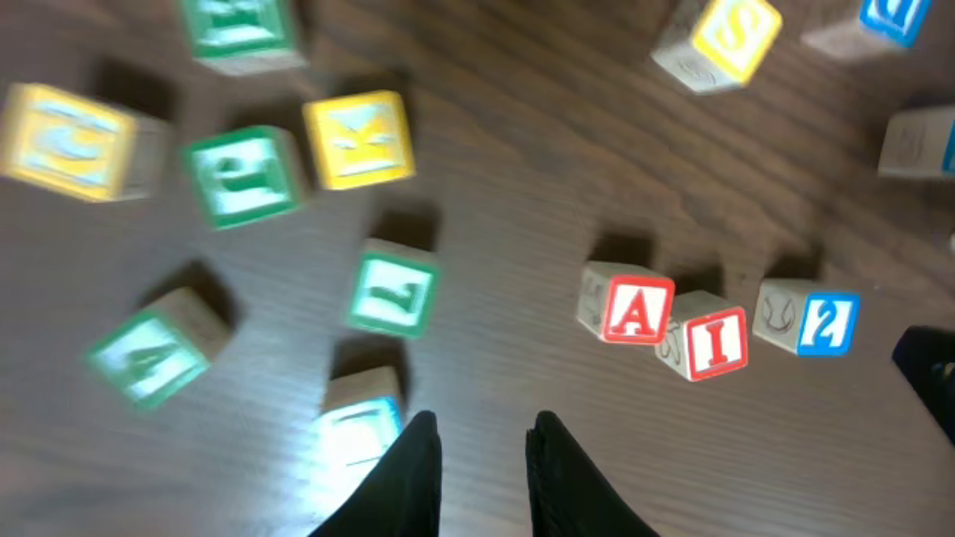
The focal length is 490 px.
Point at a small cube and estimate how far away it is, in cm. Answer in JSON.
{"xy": [157, 352], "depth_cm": 17.2}
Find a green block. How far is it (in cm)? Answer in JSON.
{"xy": [243, 169], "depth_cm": 16.5}
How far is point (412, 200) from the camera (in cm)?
20.7
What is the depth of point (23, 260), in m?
0.185
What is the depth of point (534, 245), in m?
0.221
